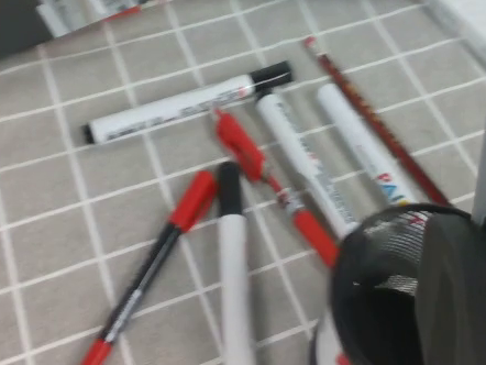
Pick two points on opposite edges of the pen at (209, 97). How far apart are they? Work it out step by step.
Actual size ≈ 14.4 cm
Endpoints: (85, 135), (291, 72)
Apparent size = √((291 - 85)² + (135 - 72)²) = 215 px
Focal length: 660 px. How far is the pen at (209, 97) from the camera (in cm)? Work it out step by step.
Depth = focal length × actual size / apparent size = 660 × 14.4 / 215 = 44.2 cm
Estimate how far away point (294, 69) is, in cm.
47.2
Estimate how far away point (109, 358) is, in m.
0.35
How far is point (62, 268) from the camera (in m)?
0.38
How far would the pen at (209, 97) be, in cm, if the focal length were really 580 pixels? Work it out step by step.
Depth = focal length × actual size / apparent size = 580 × 14.4 / 215 = 38.8 cm
